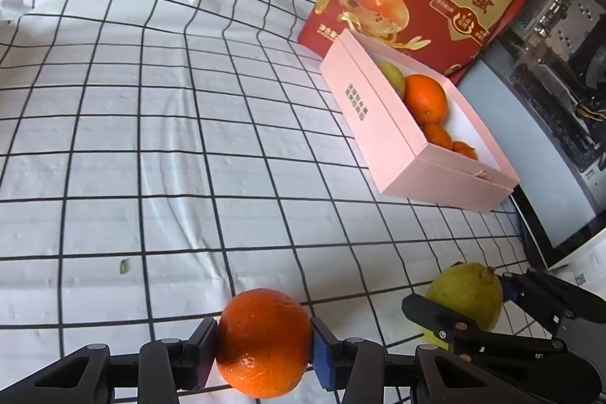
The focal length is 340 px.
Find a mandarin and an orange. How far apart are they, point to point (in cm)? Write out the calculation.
Mandarin: at (436, 135), depth ≈ 33.2 cm
Orange: at (264, 330), depth ≈ 12.4 cm
Gap across the image ≈ 25.5 cm
Depth gap = 33.2 - 12.4 = 20.8 cm
Straight-line distance = √(gap across the image² + depth gap²) = √(25.5² + 20.8²) = 32.9 cm
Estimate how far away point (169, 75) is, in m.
0.27
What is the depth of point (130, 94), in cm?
23.8
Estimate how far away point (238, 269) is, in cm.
19.5
